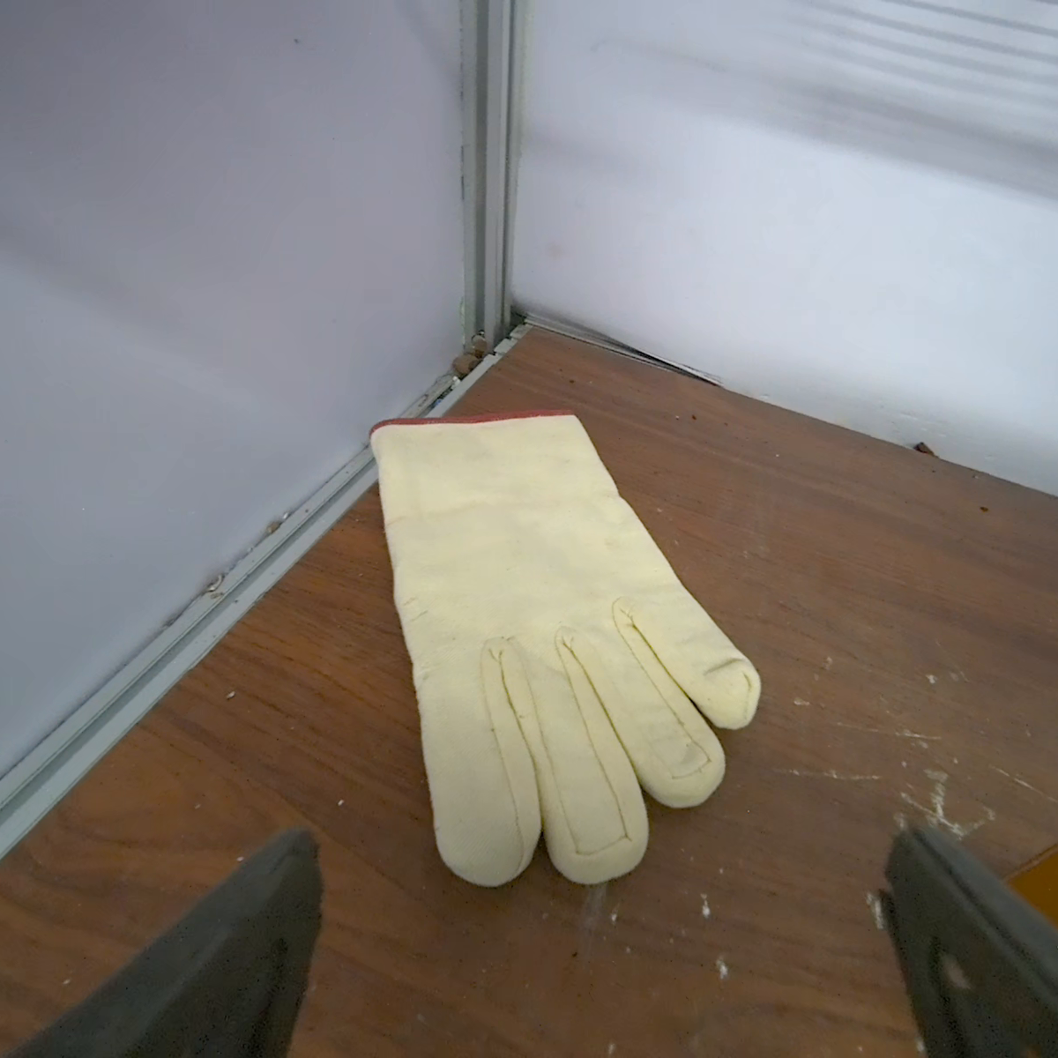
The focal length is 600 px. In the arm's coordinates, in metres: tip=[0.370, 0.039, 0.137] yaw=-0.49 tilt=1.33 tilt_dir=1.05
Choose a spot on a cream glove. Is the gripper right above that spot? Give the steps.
Cream glove: pixel (522, 594)
Where the gripper would land: (535, 1042)
Gap right in the image ≈ -0.020 m
Gap up in the image ≈ 0.149 m
Image right, in the arm's axes = (cos(yaw), sin(yaw)) = (cos(-0.49), sin(-0.49)) = (0.882, -0.471)
Image up, in the arm's axes = (-sin(yaw), cos(yaw)) = (0.471, 0.882)
Move = gap right · image right + gap up · image up = -0.020 · (0.882, -0.471) + 0.149 · (0.471, 0.882) = (0.053, 0.141) m
New position = tip + move = (0.370, 0.039) + (0.053, 0.141) = (0.423, 0.180) m
Length of the move = √(0.053² + 0.141²) = 0.151 m
Lined up (within 0.02 m)? 0.151 ≥ 0.02, so no
